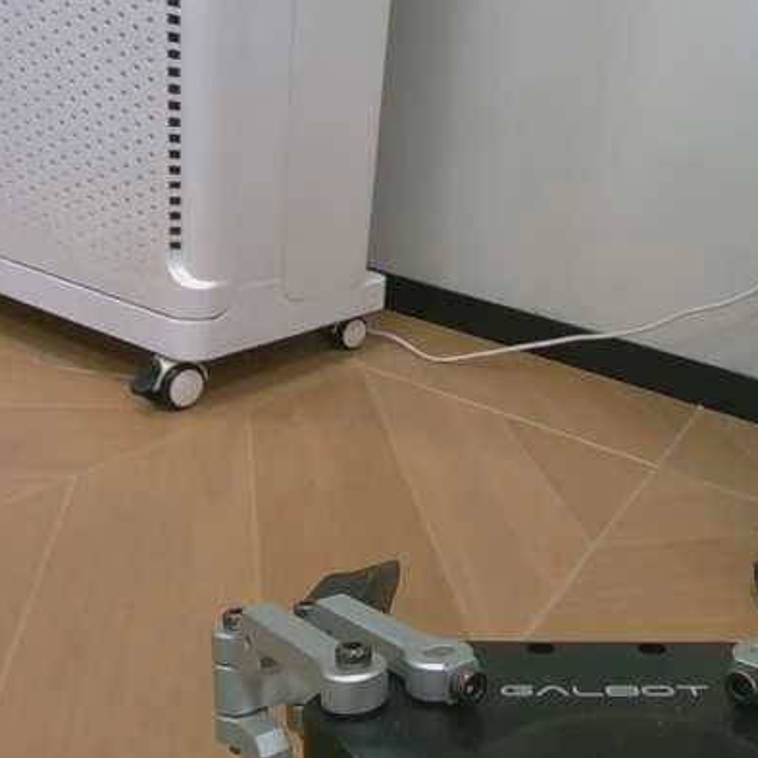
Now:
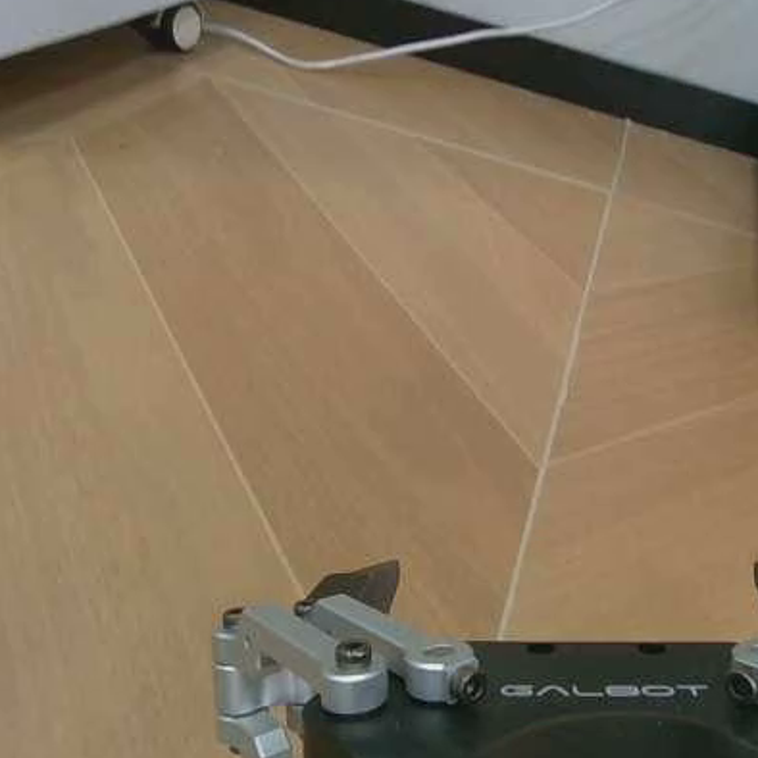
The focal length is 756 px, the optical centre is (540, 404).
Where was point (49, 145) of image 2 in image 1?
[233, 413]
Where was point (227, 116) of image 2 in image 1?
[363, 396]
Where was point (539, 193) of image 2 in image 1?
[589, 463]
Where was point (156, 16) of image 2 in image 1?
[334, 326]
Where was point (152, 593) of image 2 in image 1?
[169, 714]
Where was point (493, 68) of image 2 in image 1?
[587, 363]
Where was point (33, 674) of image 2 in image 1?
[77, 750]
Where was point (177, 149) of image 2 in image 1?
[317, 418]
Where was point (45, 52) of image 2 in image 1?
[257, 351]
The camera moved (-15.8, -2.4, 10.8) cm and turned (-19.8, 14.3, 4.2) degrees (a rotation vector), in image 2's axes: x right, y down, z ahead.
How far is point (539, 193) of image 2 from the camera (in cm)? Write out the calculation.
In image 1: (589, 463)
Lens distortion: small
With the camera's turn undone = (589, 463) rotated by (19.8, -14.3, -4.2) degrees = (390, 198)
Disparity in x = 390 - 539 = -149 px
Pixels from centre = 390 - 540 = -150 px
Depth = (focal length * move right - pixels from centre * move ahead) / disparity = (756 * (-15.8) - (-150) * 10.8) / (-149) = (-11944.8 - (-1620)) / (-149) = -10324.8 / (-149) = 69.3 cm
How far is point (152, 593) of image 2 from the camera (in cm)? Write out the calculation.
In image 1: (169, 714)
Lens distortion: small
With the camera's turn undone = (169, 714) rotated by (19.8, -14.3, -4.2) degrees = (-37, 496)
Disparity in x = -37 - 152 = -189 px
Pixels from centre = -37 - 540 = -577 px
Depth = (focal length * move right - pixels from centre * move ahead) / disparity = (756 * (-15.8) - (-577) * 10.8) / (-189) = (-11944.8 - (-6231.6)) / (-189) = -5713.2 / (-189) = 30.2 cm
